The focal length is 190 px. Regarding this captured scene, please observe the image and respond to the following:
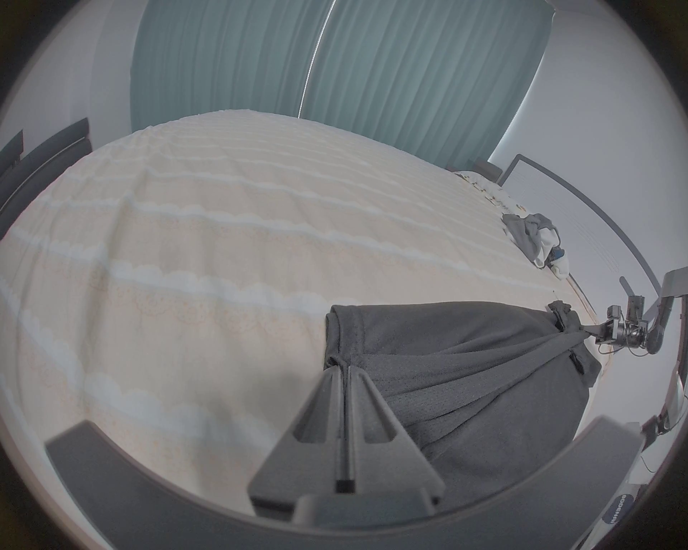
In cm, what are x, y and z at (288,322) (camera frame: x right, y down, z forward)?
(-3.3, 2.8, 10.6)

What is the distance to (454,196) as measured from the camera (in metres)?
0.523

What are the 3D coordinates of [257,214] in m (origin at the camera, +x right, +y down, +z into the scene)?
(-0.079, -0.056, 0.159)

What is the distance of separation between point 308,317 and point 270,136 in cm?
48.2

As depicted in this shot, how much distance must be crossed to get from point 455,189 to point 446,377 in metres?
0.796

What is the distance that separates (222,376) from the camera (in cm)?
7.5

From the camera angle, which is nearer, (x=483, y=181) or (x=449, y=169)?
(x=483, y=181)

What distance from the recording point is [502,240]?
40.8cm

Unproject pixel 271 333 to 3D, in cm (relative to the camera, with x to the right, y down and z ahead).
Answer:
(-4.1, 3.3, 9.8)

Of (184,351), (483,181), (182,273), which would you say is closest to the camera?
(184,351)

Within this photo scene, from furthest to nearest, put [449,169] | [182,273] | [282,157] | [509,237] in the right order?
1. [449,169]
2. [509,237]
3. [282,157]
4. [182,273]

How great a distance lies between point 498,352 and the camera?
129mm

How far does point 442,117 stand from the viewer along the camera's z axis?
3.587 feet

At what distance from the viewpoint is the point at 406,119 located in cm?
112.8

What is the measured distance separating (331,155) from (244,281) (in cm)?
37.0

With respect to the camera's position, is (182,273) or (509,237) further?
(509,237)

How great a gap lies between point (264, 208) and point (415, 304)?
6.33 inches

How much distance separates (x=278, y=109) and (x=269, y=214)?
1493mm

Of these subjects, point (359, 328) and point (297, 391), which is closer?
point (297, 391)

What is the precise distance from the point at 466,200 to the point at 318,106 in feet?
4.034

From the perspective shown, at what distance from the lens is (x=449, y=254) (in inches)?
8.87

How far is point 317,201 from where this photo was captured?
0.205 m

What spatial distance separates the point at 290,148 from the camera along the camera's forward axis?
1.078 feet
